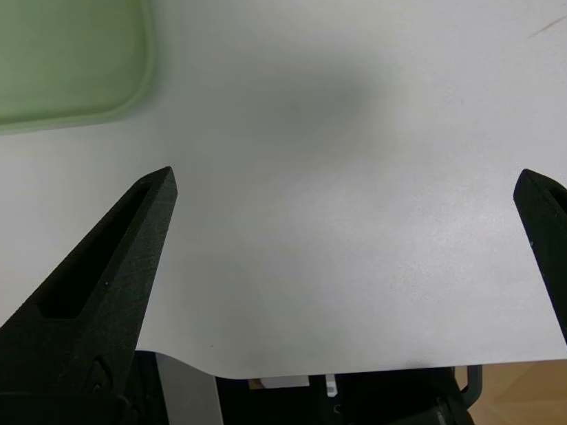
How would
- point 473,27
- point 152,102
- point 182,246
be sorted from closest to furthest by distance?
1. point 473,27
2. point 152,102
3. point 182,246

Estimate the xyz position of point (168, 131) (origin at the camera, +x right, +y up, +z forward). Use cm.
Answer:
(-6.3, 4.5, 24.8)

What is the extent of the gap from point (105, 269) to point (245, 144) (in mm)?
163

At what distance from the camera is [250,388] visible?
40.0 centimetres

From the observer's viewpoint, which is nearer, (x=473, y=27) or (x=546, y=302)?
(x=473, y=27)

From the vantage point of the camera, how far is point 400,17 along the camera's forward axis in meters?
0.221

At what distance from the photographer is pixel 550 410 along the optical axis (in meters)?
1.056

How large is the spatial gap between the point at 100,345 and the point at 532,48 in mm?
235

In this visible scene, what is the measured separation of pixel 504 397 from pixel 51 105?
3.800ft

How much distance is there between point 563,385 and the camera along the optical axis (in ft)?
3.390

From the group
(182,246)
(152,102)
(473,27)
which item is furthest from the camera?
(182,246)

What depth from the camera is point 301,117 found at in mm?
239

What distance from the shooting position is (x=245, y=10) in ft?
0.748

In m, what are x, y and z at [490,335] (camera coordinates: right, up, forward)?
(0.123, -0.073, 0.259)

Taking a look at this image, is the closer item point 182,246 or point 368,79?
point 368,79

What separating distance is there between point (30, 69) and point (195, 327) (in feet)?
0.567

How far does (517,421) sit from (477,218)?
108.0 cm

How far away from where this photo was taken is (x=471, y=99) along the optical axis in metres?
0.227

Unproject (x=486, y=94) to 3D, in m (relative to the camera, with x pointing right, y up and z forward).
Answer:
(0.106, 0.061, 0.226)

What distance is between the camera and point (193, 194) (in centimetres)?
25.6

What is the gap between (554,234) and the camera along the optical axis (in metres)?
0.094
